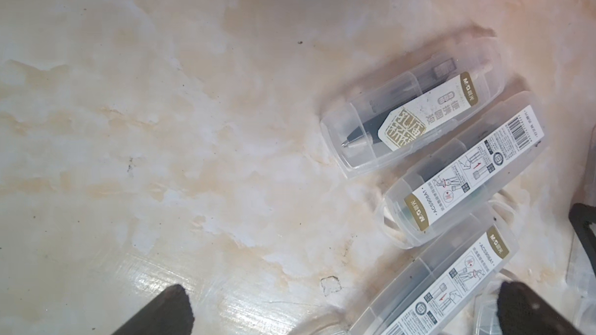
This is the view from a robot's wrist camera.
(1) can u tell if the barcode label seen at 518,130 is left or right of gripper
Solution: right
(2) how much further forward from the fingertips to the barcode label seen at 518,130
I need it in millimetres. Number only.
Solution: 137
